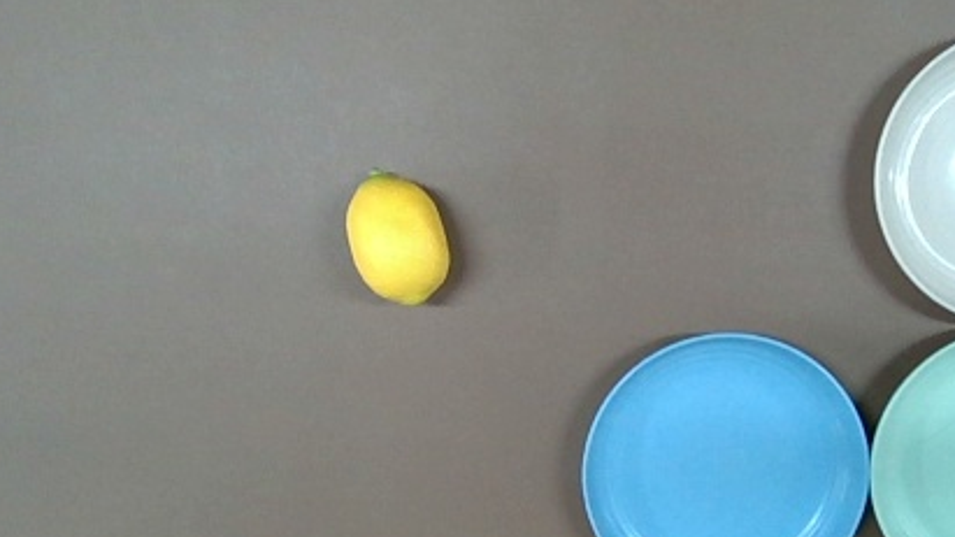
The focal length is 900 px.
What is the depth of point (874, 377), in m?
0.637
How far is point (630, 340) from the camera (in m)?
0.638
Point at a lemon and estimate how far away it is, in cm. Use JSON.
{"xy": [396, 228], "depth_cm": 57.4}
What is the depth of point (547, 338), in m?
0.639
